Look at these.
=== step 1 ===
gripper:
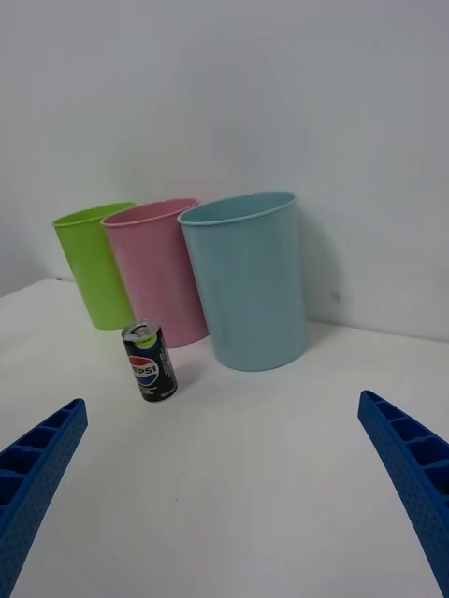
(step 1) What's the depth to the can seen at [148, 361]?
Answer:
475 mm
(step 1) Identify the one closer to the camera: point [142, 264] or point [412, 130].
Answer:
point [412, 130]
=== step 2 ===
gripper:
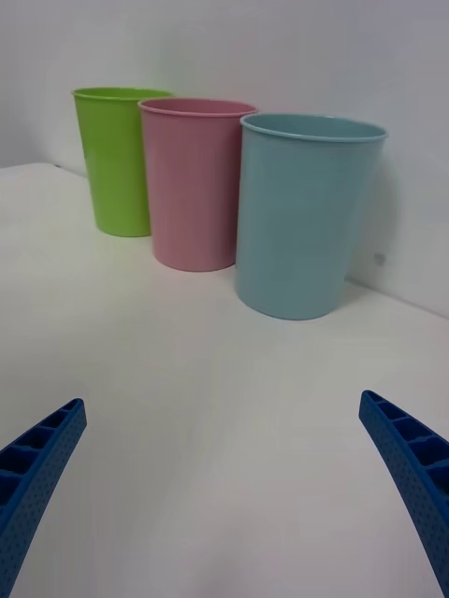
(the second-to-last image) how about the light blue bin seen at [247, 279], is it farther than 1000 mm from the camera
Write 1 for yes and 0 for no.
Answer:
0
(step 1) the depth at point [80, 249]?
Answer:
663 mm
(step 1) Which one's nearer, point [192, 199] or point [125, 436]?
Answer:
point [125, 436]
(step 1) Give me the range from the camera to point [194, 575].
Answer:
295 mm
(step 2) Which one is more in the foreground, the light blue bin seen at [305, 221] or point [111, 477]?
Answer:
point [111, 477]
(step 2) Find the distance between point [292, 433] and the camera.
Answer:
335 mm
